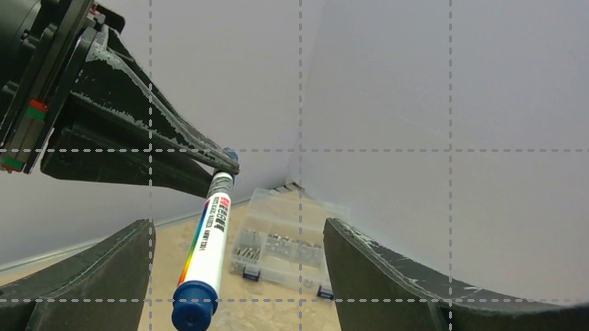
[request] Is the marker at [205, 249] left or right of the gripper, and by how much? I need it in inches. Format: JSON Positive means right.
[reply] {"right_in": -0.3}
